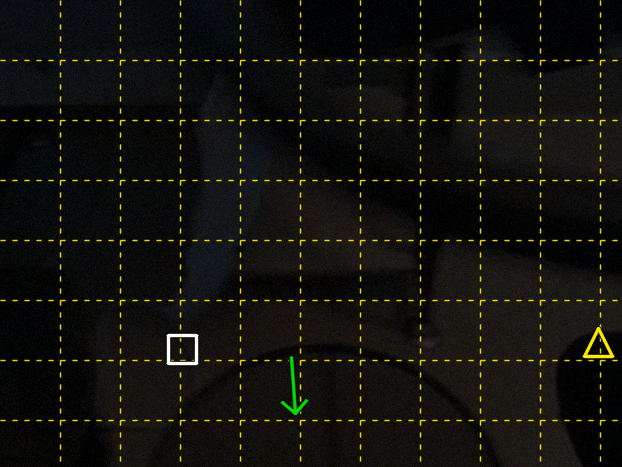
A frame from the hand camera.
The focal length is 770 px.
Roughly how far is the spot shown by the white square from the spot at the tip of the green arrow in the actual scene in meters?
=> 0.259m
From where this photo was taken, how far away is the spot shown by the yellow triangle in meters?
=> 0.098m
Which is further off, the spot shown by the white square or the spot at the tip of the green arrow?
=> the spot shown by the white square
